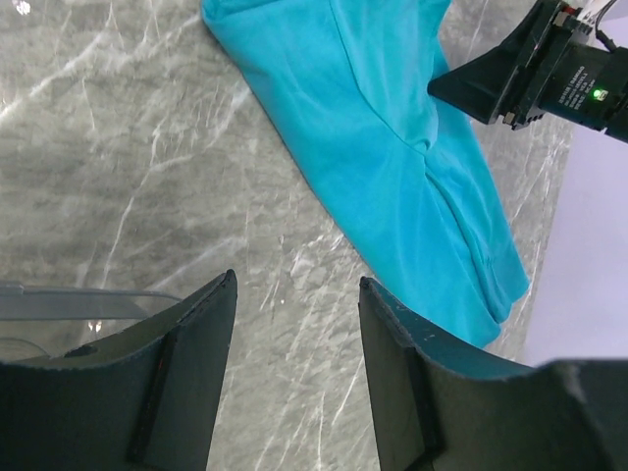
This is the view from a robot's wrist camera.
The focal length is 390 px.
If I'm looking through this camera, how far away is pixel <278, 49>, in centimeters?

~26.9cm

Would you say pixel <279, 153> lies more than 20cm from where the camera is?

yep

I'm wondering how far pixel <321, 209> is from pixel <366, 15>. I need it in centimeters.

~16.4cm

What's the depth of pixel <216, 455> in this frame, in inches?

~12.9in

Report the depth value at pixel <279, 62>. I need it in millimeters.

~271mm

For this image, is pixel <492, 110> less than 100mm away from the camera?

nope

